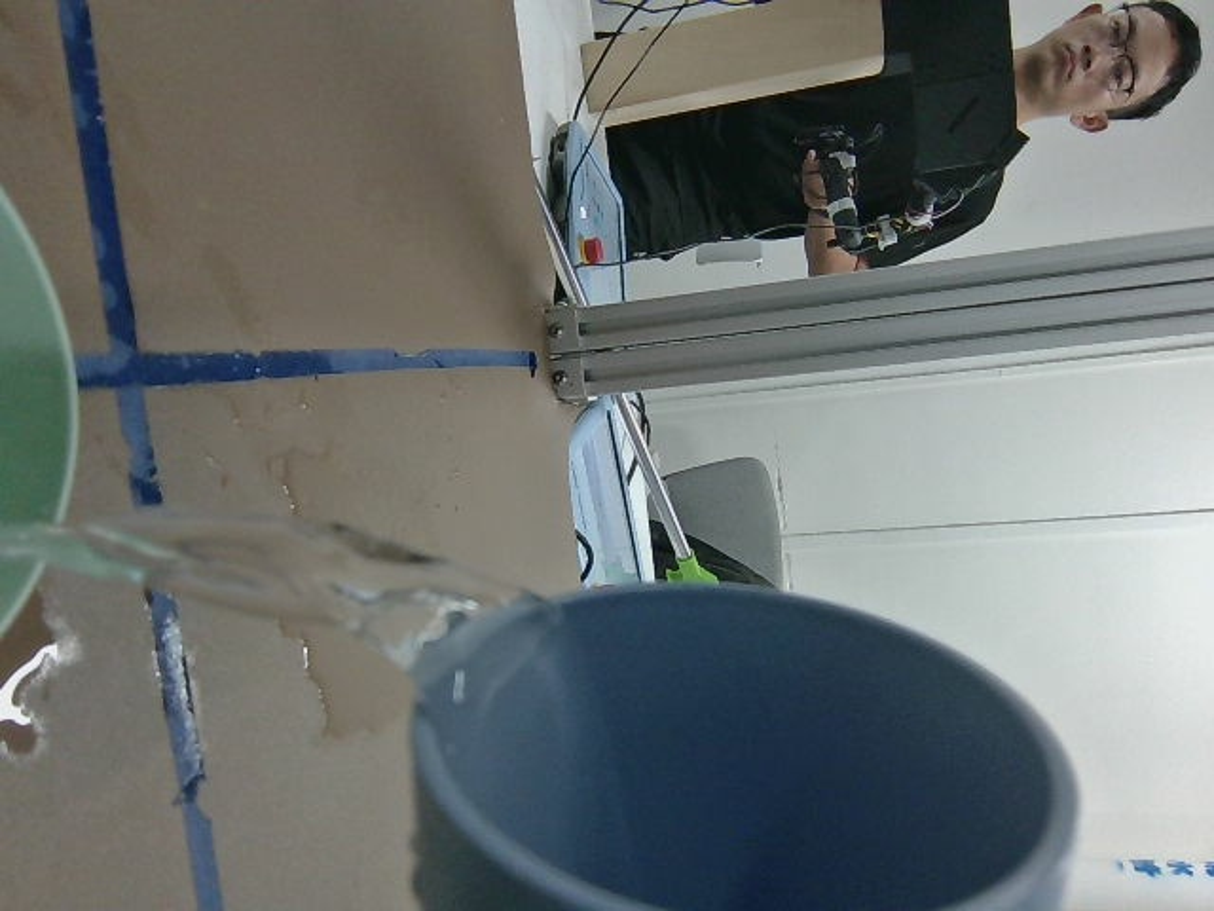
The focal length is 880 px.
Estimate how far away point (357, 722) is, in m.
0.351
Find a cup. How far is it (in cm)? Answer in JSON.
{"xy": [647, 748], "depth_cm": 16.8}
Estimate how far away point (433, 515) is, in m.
0.432
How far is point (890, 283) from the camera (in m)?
0.554
